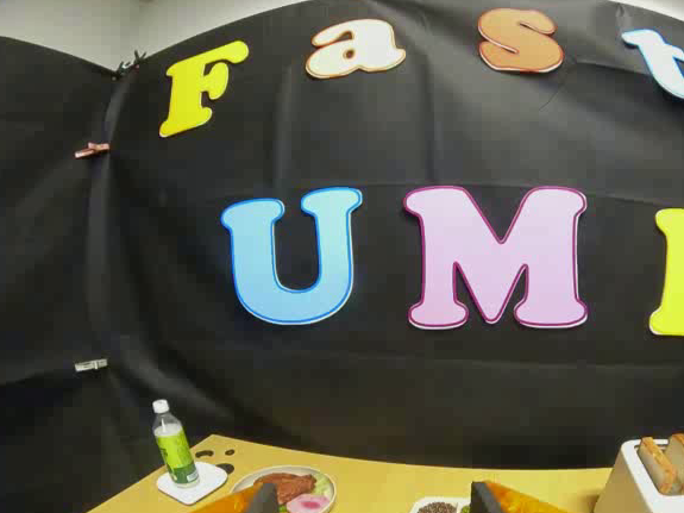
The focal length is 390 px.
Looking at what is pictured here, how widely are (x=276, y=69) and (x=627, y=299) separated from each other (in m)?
1.014

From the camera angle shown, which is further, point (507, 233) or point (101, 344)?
point (101, 344)

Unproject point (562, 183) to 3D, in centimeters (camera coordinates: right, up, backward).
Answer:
(42.0, 18.6, -67.4)

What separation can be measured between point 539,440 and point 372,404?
382mm

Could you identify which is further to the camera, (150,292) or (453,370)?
(150,292)

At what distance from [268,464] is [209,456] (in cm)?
16.6

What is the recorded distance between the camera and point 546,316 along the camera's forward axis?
673mm

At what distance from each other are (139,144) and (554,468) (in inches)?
58.61

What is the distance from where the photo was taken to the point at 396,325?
0.776 metres

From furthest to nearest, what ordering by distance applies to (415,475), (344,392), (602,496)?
(344,392) → (415,475) → (602,496)

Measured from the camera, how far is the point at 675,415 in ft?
1.780

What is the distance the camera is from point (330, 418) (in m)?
0.819

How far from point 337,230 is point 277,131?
326mm

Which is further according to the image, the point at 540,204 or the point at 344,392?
the point at 344,392

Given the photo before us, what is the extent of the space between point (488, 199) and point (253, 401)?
0.760 metres

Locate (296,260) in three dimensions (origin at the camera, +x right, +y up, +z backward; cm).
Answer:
(-9.9, -0.7, -85.7)

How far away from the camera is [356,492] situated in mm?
618

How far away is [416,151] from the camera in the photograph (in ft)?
2.550

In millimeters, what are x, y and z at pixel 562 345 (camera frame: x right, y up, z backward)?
(431, -183, -658)

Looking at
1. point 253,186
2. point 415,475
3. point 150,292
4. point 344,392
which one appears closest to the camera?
point 415,475

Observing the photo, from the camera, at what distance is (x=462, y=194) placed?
742 millimetres

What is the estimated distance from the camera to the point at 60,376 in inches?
32.39

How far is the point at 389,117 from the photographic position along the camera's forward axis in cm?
80.0
